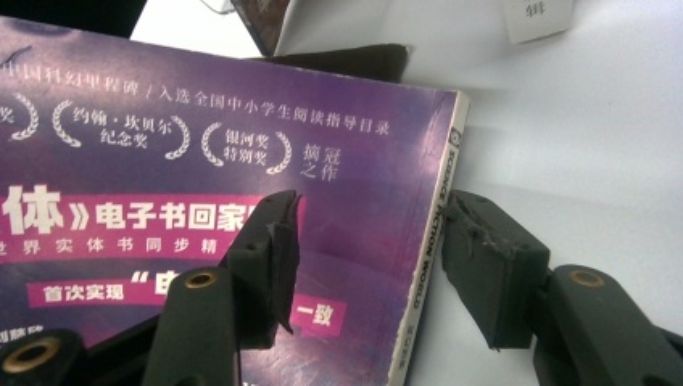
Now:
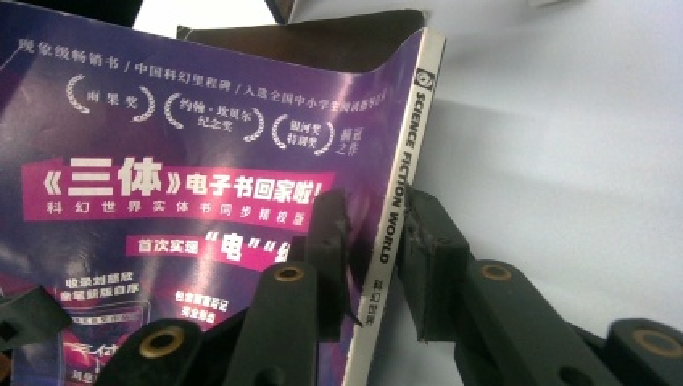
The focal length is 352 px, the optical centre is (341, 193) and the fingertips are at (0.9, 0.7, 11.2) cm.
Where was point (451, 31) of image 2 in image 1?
[433, 63]
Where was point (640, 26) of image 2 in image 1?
[618, 63]
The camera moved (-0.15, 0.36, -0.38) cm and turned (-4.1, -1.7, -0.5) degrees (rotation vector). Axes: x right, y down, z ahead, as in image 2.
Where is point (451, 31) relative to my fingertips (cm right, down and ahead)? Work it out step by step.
Match in image 1: (433, 63)
Lens distortion: small
With the camera's turn undone = (433, 63) rotated by (4.1, 1.7, 0.5) degrees = (448, 33)
Disparity in x = 448 - 451 = -3 px, too small to triangulate
Estimated depth ≈ 12.9 cm
Right of the camera = (x - centre x) * depth / focal length = (451 - 341) * 12.9 / 352 = 4.0 cm
Down from the camera = (y - centre y) * depth / focal length = (31 - 193) * 12.9 / 352 = -5.9 cm
From the fingertips = (right, down, depth) - fingertips = (4.0, -5.9, 12.9) - (0.9, 0.7, 11.2) = (3.1, -6.6, 1.7) cm
Between the fingers? no
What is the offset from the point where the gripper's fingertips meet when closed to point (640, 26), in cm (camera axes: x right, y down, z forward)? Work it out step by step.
Match in image 1: (618, 63)
Lens distortion: small
With the camera's turn undone = (618, 63) rotated by (4.1, 1.7, 0.5) degrees = (645, 32)
Disparity in y = 32 - 26 = 6 px, too small to triangulate
Estimated depth ≈ 9.4 cm
Right of the camera = (x - centre x) * depth / focal length = (640 - 341) * 9.4 / 352 = 8.0 cm
Down from the camera = (y - centre y) * depth / focal length = (26 - 193) * 9.4 / 352 = -4.5 cm
From the fingertips = (right, down, depth) - fingertips = (8.0, -4.5, 9.4) - (0.9, 0.7, 11.2) = (7.1, -5.2, -1.8) cm
Between the fingers? no
